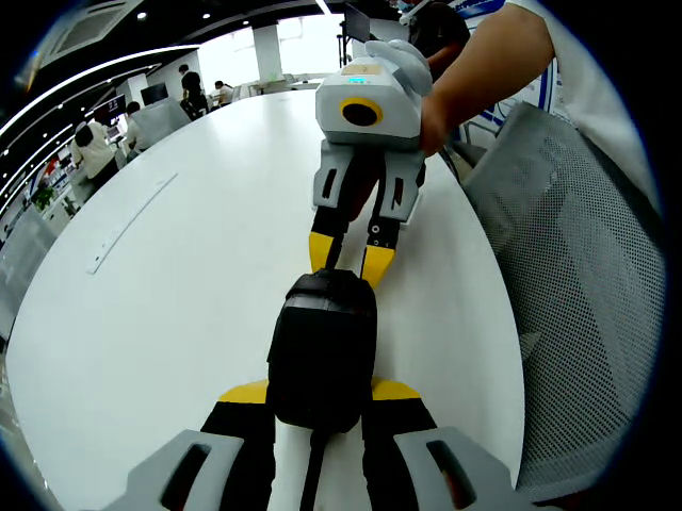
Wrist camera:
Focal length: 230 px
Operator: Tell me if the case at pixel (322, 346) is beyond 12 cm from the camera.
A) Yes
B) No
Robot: B
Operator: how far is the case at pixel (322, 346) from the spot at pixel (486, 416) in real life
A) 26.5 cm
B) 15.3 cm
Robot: B
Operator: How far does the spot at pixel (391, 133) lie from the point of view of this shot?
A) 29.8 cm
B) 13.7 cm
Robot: B
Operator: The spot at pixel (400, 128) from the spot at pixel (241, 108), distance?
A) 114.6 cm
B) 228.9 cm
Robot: A
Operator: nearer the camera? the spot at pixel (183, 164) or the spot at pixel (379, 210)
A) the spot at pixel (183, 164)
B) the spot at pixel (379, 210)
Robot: B
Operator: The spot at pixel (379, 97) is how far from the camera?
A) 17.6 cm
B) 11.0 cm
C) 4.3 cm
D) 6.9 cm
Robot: B
